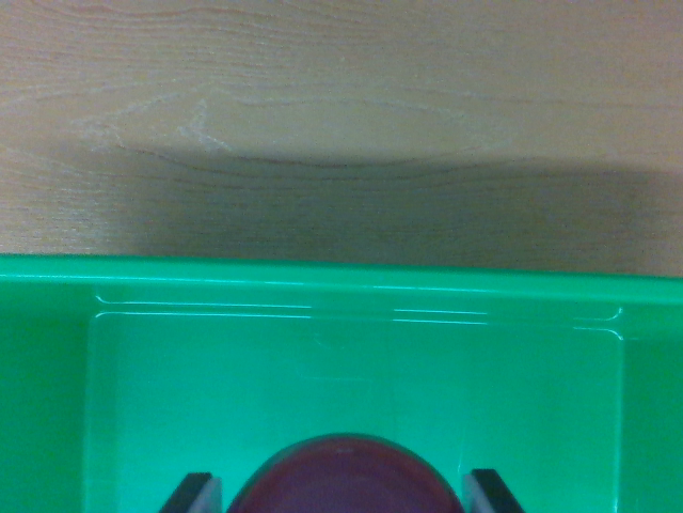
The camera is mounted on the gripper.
depth at point (493, 214): 42.6 centimeters
true distance point (414, 175) to point (493, 214): 5.7 centimeters
point (189, 343) vs point (482, 270) nearer: point (482, 270)
